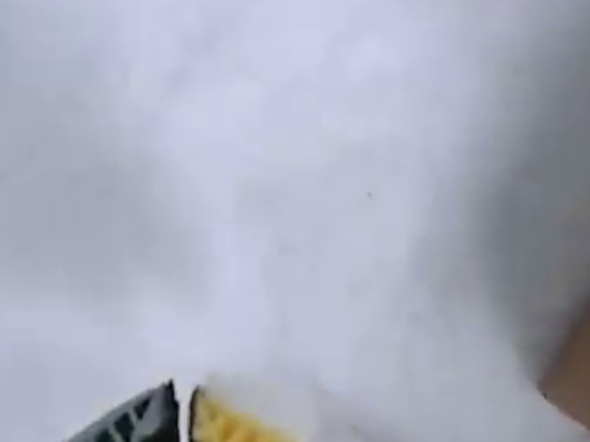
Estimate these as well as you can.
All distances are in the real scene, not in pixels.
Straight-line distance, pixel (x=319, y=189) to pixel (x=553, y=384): 6 cm.
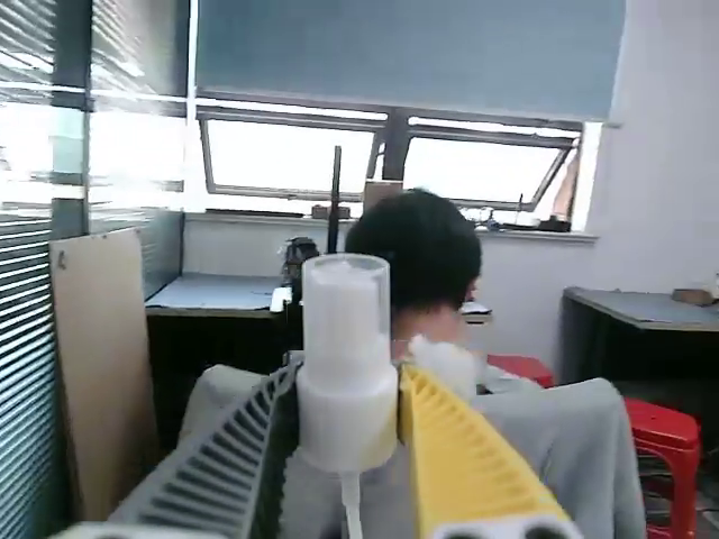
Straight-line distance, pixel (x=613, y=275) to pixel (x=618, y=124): 62 cm.
